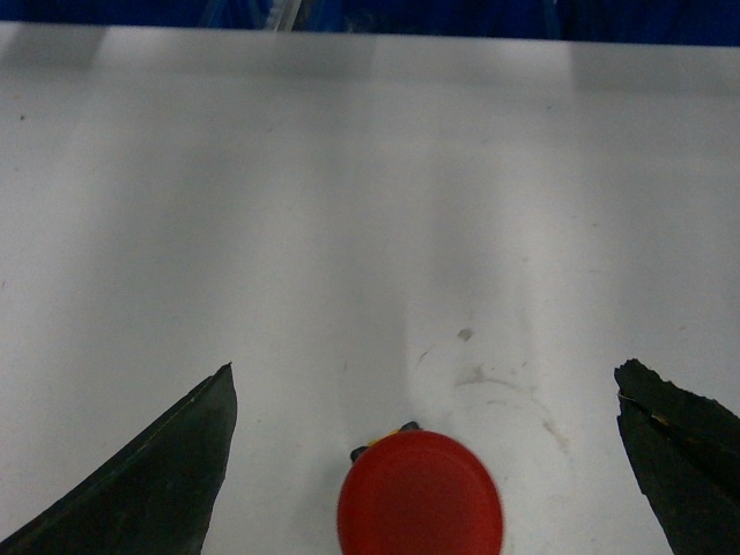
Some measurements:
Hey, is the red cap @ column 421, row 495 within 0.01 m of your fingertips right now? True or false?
False.
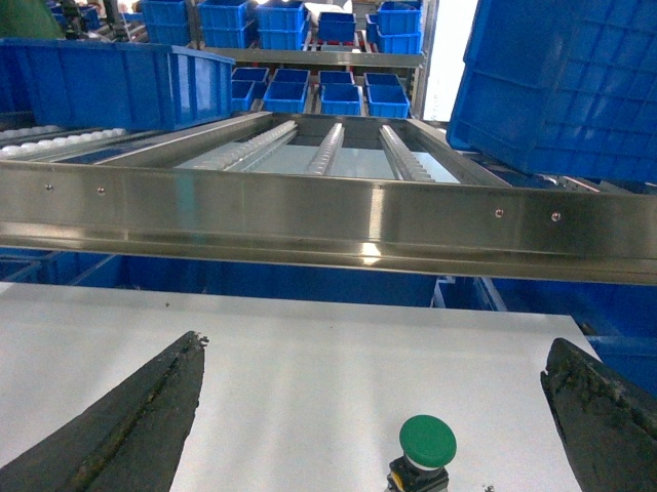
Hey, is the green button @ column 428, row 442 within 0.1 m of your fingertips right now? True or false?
False.
